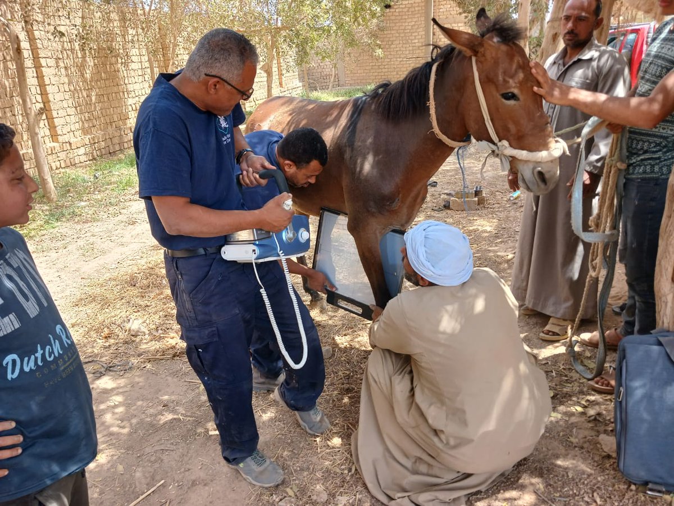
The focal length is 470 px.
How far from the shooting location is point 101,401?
3.22m

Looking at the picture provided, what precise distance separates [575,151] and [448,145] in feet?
3.90

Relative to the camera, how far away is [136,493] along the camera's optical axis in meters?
2.44

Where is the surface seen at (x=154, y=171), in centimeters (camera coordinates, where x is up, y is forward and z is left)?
(29, 171, 66)

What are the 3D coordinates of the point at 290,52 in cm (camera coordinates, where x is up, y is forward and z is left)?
(617, 1453, 144)

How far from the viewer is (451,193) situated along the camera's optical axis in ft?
23.4

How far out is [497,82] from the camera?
2.34 metres

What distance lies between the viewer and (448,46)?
2572 millimetres

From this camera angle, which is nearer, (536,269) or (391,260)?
(391,260)

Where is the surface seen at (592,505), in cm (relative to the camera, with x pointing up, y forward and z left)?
(-111, 208, -112)

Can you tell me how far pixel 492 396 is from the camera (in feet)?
6.69

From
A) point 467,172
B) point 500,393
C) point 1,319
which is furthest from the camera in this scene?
point 467,172

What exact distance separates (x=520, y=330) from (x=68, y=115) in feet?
31.9

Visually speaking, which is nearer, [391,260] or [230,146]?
[230,146]

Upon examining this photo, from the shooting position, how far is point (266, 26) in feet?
40.5

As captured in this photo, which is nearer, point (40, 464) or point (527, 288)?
point (40, 464)

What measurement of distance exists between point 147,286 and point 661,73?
4.50 meters

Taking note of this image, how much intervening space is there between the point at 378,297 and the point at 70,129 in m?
9.13

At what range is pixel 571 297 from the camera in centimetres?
343

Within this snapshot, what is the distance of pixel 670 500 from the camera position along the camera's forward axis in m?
1.98

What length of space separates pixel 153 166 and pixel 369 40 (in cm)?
1983

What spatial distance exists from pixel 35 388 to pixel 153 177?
779 mm

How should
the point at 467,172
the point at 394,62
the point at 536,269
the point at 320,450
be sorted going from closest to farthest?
the point at 320,450
the point at 536,269
the point at 467,172
the point at 394,62
